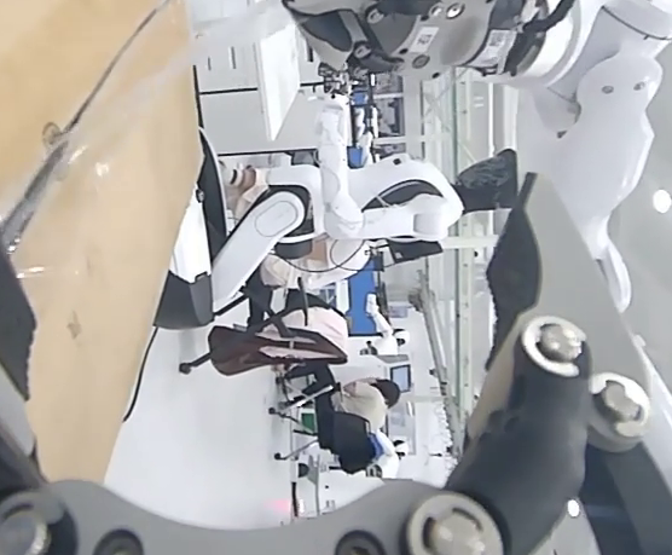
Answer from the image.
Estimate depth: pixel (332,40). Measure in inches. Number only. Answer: 12.2
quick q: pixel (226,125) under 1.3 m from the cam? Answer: No
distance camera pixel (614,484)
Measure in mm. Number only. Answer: 87
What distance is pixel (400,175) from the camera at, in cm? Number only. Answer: 195.8
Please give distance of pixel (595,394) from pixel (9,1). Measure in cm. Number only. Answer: 16.2
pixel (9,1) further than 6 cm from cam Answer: Yes
